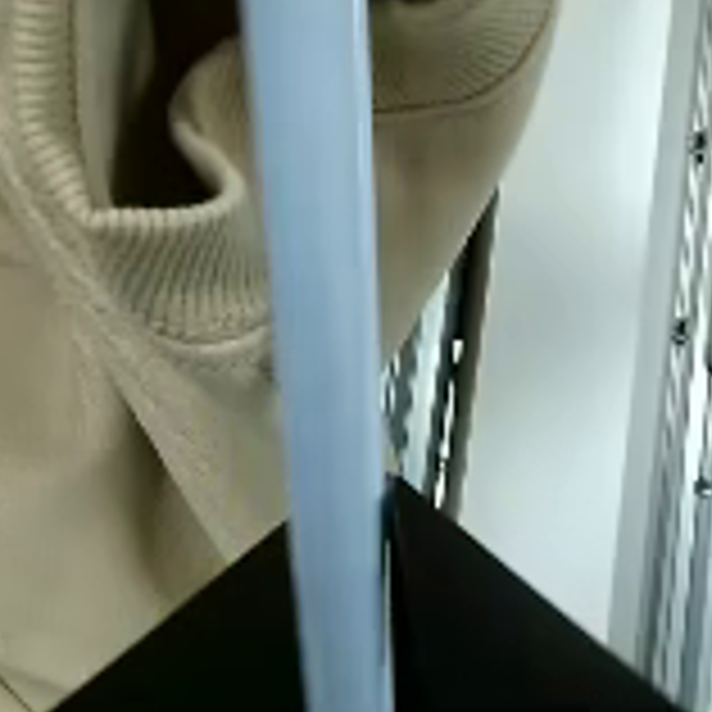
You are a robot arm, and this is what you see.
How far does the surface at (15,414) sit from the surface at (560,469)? about 18 cm
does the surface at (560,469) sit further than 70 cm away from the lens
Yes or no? no
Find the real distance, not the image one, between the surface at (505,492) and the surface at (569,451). about 3 cm
